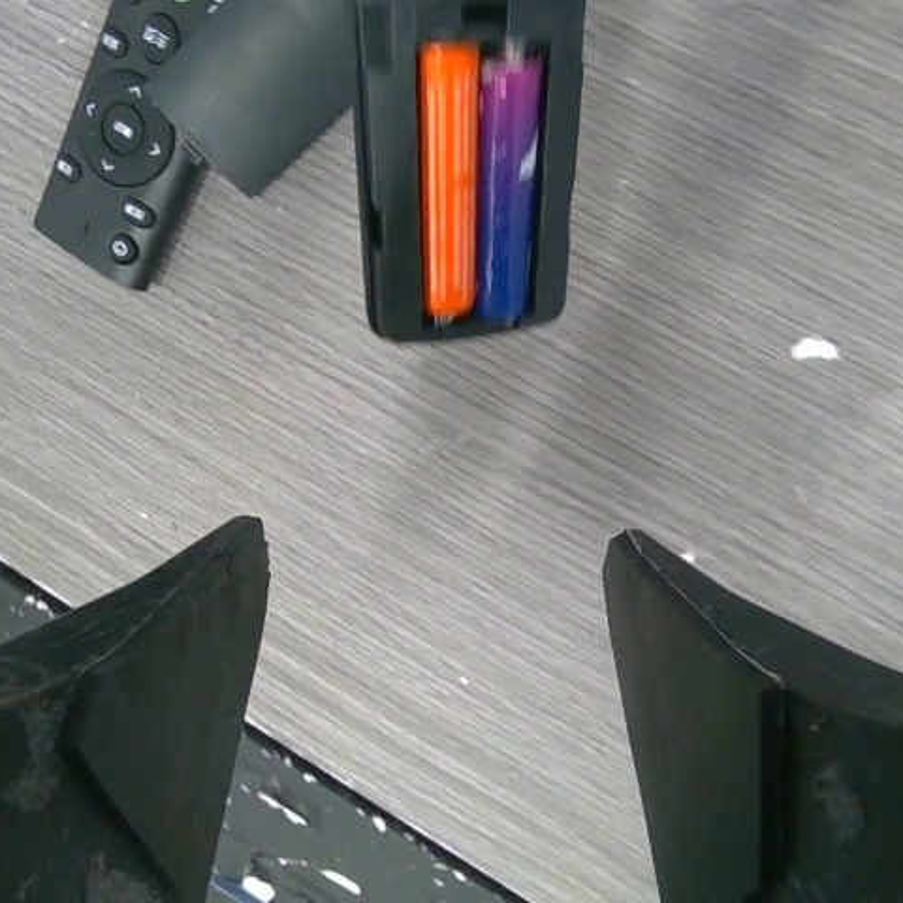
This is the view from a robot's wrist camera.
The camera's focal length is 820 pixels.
the orange battery @ <448, 57> depth from viewpoint: 12.0 centimeters
distance, fingertips to the blue-purple battery @ <514, 74>: 8.0 centimeters
fingertip distance (the slim black remote control @ <126, 168>): 14.6 centimeters
